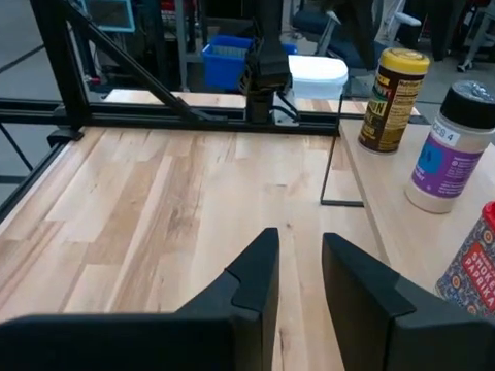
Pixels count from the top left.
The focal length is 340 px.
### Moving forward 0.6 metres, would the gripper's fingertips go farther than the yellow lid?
Yes.

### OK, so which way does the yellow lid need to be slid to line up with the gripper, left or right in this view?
Left.

